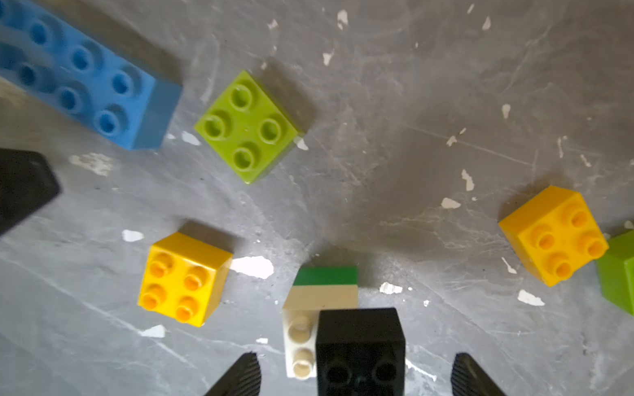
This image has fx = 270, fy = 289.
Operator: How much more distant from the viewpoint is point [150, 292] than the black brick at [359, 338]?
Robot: 0.048 m
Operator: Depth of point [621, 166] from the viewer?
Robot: 0.124 m
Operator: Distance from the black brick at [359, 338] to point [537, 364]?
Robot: 0.140 m
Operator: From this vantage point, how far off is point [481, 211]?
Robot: 0.136 m
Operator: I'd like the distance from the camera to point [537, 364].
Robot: 0.146 m
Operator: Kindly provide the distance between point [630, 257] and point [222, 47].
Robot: 0.219 m
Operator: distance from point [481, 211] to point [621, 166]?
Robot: 0.075 m
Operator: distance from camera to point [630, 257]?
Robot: 0.114 m
